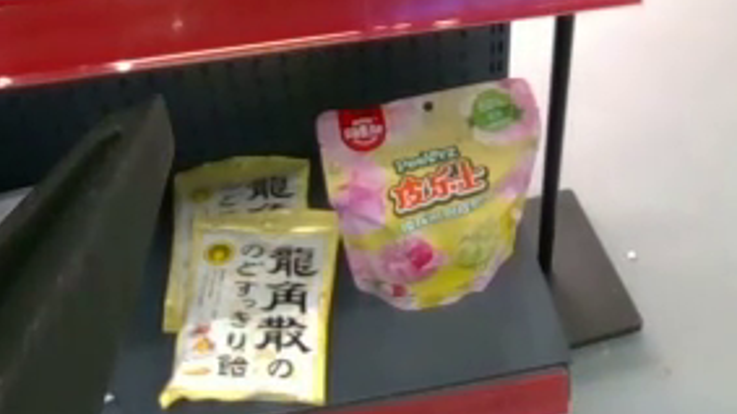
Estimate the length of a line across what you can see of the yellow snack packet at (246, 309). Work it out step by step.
Actual span: about 11.9 cm
Edge pixels: (189, 304), (327, 317)
Span in the image = sqrt((327 - 189)^2 + (317 - 304)^2) = 139 px
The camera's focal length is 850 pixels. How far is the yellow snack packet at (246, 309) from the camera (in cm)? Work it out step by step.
Depth = focal length * actual span / span in the image = 850 * 11.9 / 139 = 72.8 cm
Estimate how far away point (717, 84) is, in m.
1.83
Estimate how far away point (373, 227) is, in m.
0.69
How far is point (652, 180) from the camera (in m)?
1.63
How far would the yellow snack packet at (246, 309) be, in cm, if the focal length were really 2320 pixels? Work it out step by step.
Depth = focal length * actual span / span in the image = 2320 * 11.9 / 139 = 198.6 cm
